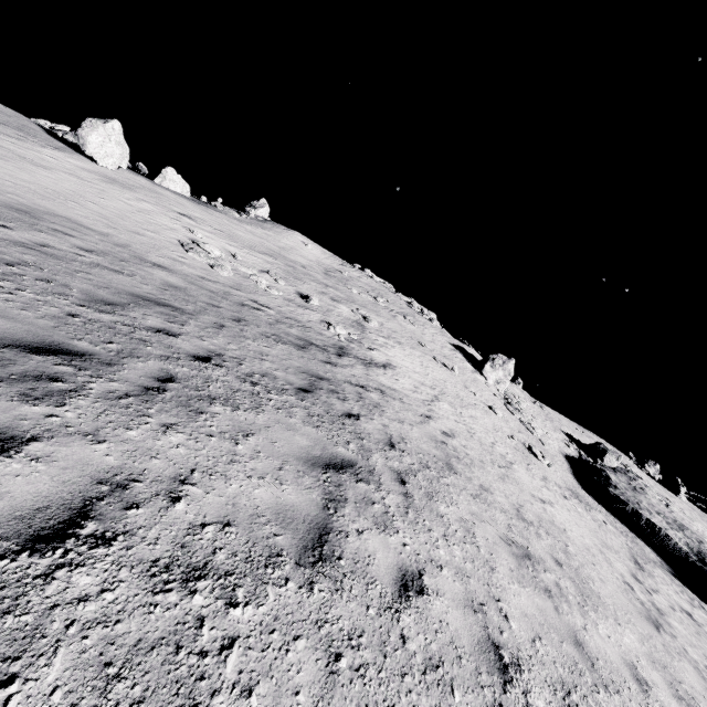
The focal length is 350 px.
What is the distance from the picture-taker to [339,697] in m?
2.44

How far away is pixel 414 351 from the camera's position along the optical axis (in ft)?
82.6

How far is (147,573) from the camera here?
2.50m

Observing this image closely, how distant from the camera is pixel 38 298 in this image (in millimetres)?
5488

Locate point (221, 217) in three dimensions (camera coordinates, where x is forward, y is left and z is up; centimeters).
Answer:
(3033, 1133, 1170)

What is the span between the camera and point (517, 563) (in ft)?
19.6

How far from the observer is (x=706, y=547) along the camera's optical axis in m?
21.2

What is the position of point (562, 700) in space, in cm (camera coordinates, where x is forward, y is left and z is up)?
(359, -213, -353)

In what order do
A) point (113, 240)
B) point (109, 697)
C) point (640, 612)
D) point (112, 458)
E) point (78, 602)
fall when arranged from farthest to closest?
point (113, 240) → point (640, 612) → point (112, 458) → point (78, 602) → point (109, 697)

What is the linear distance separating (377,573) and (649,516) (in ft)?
87.7

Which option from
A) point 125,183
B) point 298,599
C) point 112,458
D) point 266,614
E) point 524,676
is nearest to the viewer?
point 266,614

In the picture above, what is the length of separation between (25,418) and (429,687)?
4.18 m

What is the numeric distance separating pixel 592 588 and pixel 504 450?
32.9 ft

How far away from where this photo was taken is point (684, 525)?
23.5m

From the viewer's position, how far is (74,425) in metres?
3.40

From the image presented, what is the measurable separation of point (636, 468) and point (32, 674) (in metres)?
71.2

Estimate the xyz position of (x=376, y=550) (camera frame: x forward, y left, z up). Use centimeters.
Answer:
(407, -26, -227)

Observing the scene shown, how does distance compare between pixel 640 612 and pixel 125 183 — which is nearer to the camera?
pixel 640 612

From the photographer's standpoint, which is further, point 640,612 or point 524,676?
point 640,612

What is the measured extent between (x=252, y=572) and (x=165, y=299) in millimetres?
7558

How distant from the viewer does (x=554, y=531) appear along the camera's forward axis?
9.26 metres

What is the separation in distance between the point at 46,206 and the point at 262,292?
7.84m

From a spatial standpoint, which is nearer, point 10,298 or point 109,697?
point 109,697
